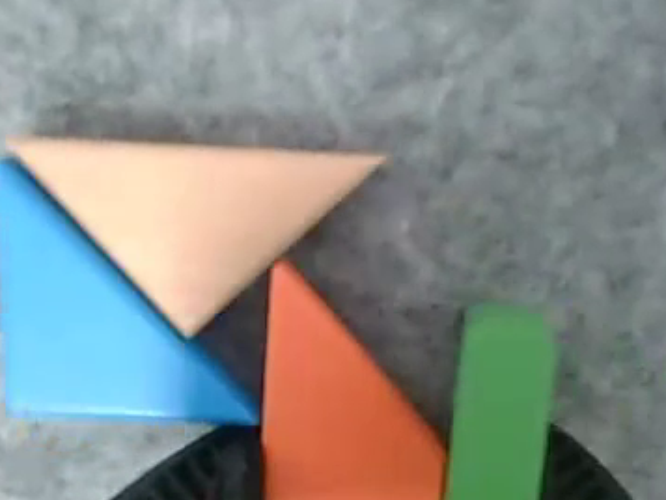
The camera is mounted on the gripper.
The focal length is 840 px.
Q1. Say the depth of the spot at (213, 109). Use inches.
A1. approximately 4.5 inches

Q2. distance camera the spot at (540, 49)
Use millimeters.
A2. approximately 109 millimeters

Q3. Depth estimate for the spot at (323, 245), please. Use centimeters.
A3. approximately 11.9 centimeters

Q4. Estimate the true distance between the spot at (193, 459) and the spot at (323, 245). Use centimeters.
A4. approximately 3.5 centimeters

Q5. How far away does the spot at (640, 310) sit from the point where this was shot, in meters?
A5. approximately 0.115 meters

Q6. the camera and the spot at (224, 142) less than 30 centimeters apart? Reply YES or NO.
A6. YES

